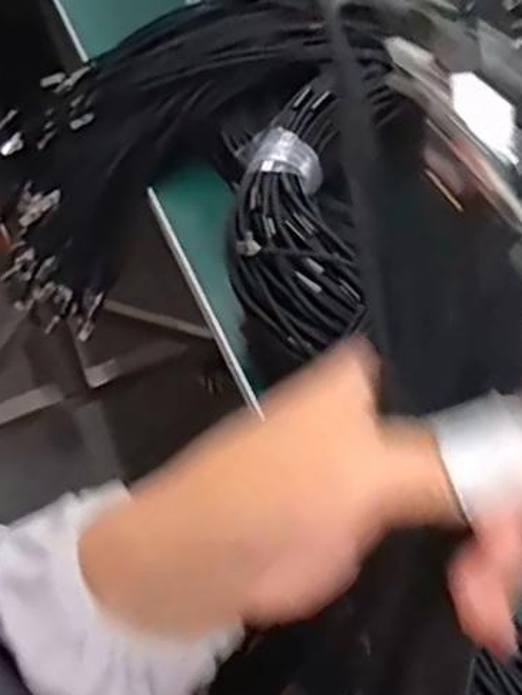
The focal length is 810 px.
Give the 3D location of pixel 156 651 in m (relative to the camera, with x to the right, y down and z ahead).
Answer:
(-0.032, 0.095, 0.260)

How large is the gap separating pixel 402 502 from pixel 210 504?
55 mm

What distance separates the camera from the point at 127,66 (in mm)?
693

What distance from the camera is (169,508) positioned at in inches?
9.61

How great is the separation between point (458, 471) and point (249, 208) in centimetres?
33.1

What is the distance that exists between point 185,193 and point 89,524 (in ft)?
1.441

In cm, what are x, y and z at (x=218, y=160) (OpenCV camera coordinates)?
(-3.3, -15.4, 65.7)

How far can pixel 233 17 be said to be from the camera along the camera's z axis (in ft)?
2.163

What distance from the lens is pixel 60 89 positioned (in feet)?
2.366

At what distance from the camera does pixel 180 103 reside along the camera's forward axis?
2.114 feet

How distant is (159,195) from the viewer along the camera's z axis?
0.667 metres

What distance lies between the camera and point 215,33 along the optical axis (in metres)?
0.658

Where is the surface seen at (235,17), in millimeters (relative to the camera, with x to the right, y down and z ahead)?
(-20, -275, 661)

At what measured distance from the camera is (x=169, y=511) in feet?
0.801

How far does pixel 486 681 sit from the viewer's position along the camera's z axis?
375 mm
